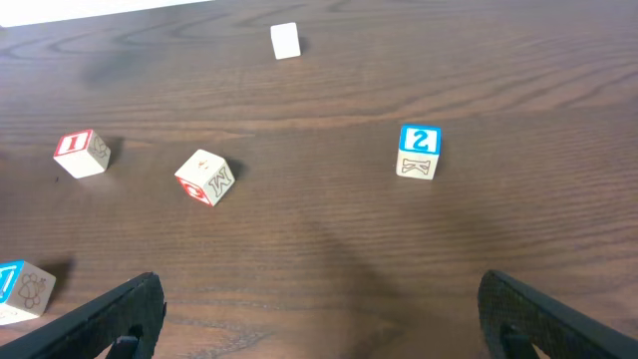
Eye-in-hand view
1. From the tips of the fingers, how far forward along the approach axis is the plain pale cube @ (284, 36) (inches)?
13.8in
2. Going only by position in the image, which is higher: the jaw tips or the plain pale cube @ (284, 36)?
the plain pale cube @ (284, 36)
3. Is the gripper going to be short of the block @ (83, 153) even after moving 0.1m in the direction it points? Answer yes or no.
yes
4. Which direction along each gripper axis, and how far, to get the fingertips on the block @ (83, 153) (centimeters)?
left: 21.0cm, down: 2.8cm and forward: 19.8cm
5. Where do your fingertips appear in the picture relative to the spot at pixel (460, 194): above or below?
below
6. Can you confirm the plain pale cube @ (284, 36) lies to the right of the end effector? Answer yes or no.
no
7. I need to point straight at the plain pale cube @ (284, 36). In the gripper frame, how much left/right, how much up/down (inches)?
left: 1.6in and up: 2.6in
